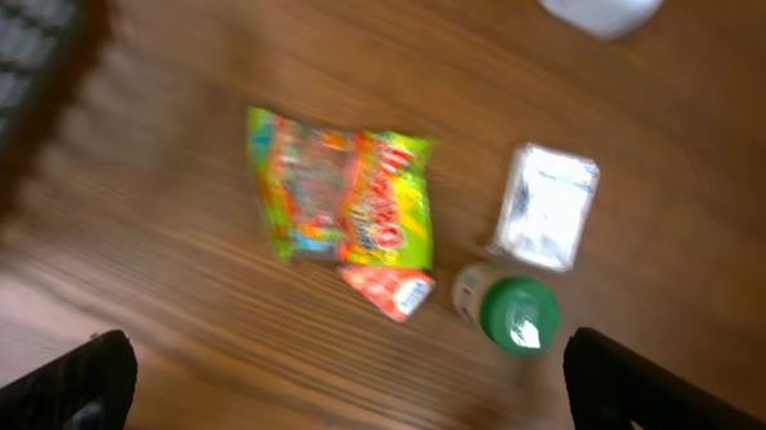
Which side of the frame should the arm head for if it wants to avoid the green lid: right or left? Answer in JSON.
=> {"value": "left"}
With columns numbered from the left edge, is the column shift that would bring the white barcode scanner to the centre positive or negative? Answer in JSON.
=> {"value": "negative"}
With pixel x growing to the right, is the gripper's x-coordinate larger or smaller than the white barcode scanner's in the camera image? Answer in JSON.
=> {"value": "smaller"}
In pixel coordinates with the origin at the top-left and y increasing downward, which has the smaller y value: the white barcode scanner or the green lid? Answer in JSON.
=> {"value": "the white barcode scanner"}
